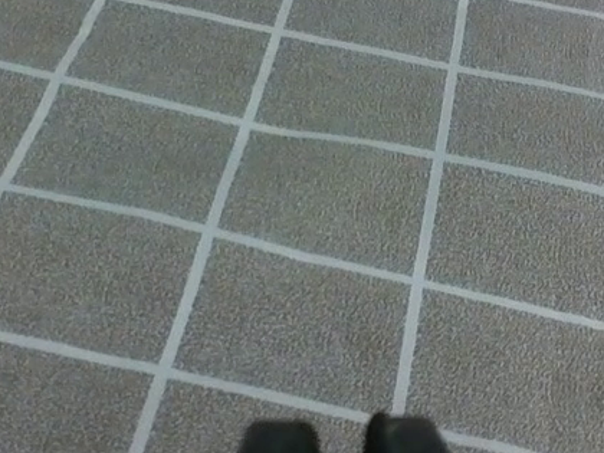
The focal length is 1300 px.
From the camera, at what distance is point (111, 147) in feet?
0.99

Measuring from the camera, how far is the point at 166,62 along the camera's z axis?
12.86 inches

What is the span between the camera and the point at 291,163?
1.009ft

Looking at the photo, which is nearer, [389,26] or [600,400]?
[600,400]

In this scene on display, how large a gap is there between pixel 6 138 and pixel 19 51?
0.107ft

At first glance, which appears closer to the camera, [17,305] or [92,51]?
[17,305]

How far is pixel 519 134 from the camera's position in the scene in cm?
32.5

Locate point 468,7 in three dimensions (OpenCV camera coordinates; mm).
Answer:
(46, -61, 360)

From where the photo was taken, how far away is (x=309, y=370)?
26.7 centimetres

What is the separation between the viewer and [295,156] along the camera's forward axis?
12.18 inches

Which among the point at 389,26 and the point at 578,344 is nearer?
the point at 578,344

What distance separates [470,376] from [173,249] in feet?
0.23

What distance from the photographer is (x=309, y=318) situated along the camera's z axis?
0.904 ft

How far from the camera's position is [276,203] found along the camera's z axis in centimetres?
29.7

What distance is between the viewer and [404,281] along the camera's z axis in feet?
0.94

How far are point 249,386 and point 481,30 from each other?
0.14 metres

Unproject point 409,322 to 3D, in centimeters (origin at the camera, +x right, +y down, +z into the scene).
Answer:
(2.3, 2.1, 27.8)

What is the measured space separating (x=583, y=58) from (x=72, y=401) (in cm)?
17.4

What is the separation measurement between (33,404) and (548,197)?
0.13 m

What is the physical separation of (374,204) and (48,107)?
8.2 centimetres

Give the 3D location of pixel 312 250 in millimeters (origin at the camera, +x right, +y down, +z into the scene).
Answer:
(2, 5, 289)
